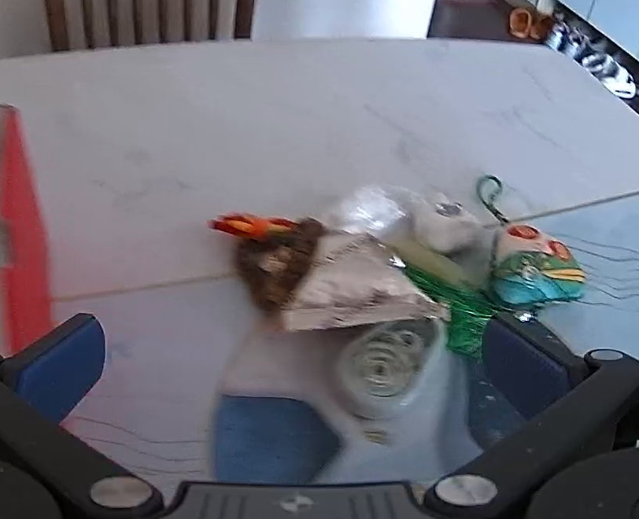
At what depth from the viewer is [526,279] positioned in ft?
1.19

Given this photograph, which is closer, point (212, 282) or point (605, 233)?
point (212, 282)

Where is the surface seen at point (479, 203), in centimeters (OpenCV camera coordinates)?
(12.9, -4.3, 46.2)

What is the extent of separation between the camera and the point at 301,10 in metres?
1.30

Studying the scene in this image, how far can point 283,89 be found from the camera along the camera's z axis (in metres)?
0.53

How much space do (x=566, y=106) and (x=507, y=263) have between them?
0.32m

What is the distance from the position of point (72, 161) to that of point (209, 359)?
20.5cm

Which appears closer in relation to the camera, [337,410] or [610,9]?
[337,410]

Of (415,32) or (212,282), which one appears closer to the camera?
(212,282)

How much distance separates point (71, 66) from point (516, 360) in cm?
52.5

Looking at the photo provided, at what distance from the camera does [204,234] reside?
39.9 centimetres

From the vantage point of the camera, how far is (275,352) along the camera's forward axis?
346 millimetres

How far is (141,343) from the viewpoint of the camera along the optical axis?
334 mm

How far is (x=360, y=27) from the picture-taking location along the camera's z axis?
140.0 centimetres

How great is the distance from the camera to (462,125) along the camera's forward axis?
533 millimetres

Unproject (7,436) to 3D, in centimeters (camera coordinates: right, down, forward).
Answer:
(-4.1, 2.5, 6.9)

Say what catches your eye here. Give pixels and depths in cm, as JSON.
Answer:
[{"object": "colourful pendant", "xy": [533, 268], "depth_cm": 36.5}, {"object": "paper packet", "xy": [349, 292], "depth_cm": 32.2}, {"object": "white marble table", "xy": [301, 111], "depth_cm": 51.0}, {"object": "round container", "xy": [384, 362], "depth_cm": 33.3}, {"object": "brown plush toy", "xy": [274, 264], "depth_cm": 37.0}]

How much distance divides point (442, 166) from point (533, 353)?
39.2cm
